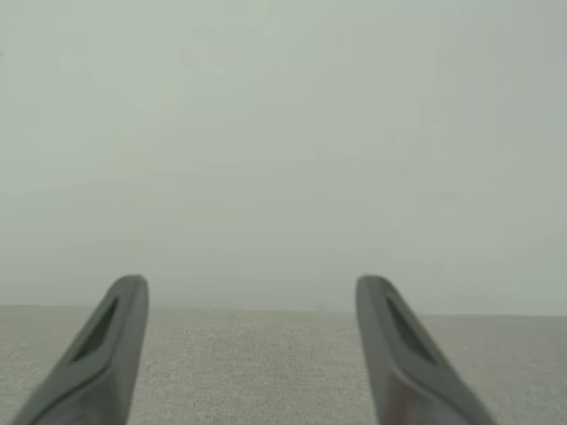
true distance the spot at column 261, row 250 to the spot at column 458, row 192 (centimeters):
25.8
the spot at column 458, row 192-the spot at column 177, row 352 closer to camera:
spot at column 177, row 352
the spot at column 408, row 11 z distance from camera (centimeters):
62.0
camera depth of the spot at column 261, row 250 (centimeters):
70.7
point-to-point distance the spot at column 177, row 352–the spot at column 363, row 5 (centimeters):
43.2
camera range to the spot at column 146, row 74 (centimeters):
64.9
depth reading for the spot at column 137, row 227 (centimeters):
70.4
